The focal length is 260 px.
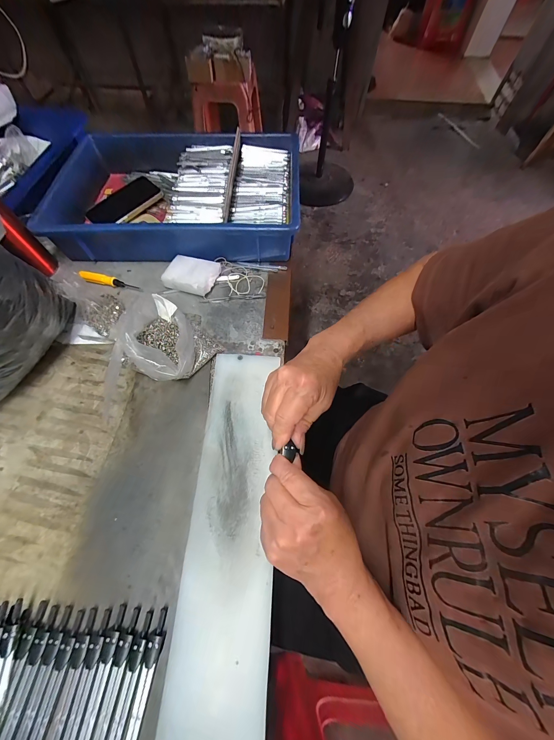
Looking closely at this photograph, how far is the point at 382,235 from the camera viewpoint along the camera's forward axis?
4.467ft

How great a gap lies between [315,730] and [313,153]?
230.9 cm

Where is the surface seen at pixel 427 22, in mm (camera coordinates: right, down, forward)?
(836, -1941, 1521)

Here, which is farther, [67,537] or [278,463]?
[67,537]

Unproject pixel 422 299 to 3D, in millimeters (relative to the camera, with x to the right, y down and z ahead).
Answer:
(158, -76, 288)

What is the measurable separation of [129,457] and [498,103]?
94.34 inches

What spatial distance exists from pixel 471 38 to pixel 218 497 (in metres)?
2.66

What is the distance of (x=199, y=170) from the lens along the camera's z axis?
492mm

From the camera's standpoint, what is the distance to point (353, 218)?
142.4cm

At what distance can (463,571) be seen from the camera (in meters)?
0.17

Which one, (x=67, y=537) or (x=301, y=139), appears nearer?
(x=67, y=537)

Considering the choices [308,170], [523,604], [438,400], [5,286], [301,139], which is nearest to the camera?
[523,604]

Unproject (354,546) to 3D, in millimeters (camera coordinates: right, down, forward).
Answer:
(63, 146, 212)

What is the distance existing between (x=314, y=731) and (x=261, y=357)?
734 millimetres

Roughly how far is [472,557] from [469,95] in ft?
8.50

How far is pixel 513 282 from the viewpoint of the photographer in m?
0.18

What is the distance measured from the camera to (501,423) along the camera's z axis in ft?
0.57

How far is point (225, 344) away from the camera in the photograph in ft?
1.30

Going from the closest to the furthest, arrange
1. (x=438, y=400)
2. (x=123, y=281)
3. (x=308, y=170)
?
(x=438, y=400)
(x=123, y=281)
(x=308, y=170)

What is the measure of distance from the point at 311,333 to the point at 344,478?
0.87 meters

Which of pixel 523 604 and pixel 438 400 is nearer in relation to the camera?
pixel 523 604

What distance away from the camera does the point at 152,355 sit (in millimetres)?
337

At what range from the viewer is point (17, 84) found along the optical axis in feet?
3.95
